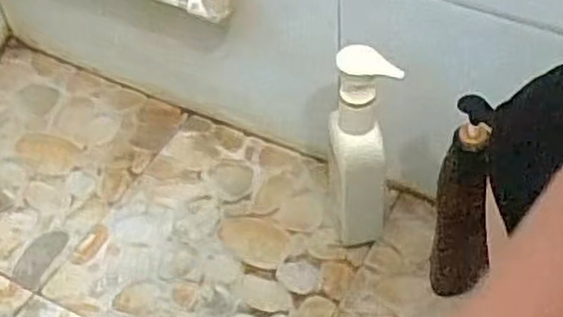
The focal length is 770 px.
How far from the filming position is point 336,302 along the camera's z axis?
2.671ft

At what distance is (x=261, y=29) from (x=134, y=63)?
0.843ft

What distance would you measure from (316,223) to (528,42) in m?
0.322

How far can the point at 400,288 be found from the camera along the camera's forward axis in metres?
0.815

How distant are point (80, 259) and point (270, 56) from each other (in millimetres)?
302

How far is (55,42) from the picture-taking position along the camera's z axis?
1.032 m

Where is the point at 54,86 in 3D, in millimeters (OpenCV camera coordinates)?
(-291, -93, 1025)

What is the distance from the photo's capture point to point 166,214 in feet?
2.919

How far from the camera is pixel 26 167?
94.3cm

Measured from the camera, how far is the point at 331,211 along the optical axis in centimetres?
87.2

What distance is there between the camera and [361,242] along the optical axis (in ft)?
2.765

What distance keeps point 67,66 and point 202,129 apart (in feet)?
0.699

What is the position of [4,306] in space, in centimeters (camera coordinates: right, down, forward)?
(-28.4, 15.2, 83.4)

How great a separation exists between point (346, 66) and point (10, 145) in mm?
480

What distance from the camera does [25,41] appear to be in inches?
41.15

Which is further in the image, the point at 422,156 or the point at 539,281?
the point at 422,156

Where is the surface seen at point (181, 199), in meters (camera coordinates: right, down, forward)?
(-0.114, 0.047, 0.902)

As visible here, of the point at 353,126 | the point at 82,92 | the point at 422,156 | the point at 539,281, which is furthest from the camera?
the point at 82,92

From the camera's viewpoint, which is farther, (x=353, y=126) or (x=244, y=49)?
(x=244, y=49)

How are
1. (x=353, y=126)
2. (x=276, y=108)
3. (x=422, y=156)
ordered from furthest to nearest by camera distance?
(x=276, y=108)
(x=422, y=156)
(x=353, y=126)

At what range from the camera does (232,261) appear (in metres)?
0.846

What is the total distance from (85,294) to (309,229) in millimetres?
246

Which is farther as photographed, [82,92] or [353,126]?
[82,92]
